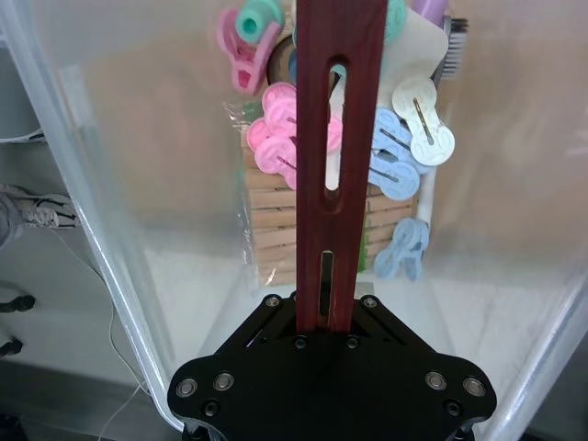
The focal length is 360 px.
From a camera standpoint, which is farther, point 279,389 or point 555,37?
point 555,37

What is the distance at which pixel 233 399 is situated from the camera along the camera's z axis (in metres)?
0.105

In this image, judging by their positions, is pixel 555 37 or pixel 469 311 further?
pixel 469 311

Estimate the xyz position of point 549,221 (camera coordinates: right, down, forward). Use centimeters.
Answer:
(25.9, 0.0, 35.9)

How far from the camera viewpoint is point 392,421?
9.8 cm

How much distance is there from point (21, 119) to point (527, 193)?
525mm

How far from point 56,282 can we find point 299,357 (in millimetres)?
1477

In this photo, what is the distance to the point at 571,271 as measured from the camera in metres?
0.374

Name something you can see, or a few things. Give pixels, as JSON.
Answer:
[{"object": "handle", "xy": [338, 91]}, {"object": "clips", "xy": [276, 138]}]

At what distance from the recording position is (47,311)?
1.400 m

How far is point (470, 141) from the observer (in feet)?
1.083

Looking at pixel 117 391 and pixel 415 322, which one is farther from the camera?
pixel 117 391

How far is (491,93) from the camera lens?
30.6 cm

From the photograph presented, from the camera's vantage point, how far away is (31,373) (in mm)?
1642

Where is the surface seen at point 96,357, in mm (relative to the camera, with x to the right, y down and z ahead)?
(-826, 574, 1505)

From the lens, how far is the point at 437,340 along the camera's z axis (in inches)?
16.58

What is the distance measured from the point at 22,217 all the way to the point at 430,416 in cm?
124.4

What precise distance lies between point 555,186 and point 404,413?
33.6 cm
